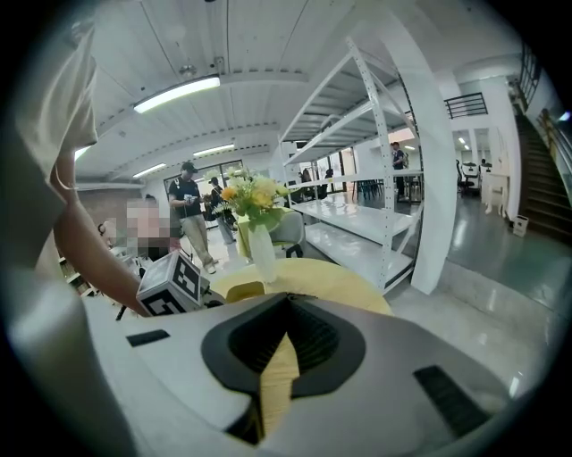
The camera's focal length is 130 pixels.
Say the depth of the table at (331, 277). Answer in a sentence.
The z-distance from the camera to the table at (331, 277) is 0.42 m.
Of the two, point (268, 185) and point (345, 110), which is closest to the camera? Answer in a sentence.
The nearer to the camera, of point (268, 185) and point (345, 110), is point (268, 185).
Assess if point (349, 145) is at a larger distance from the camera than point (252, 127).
No.
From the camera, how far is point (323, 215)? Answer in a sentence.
From the lens, point (323, 215) is about 1.52 m away.
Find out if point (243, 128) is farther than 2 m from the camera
Yes.
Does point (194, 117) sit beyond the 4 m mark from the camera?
No.
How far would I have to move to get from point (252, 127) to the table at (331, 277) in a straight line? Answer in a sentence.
The segment joining point (252, 127) and the table at (331, 277) has a length of 4.17 m.
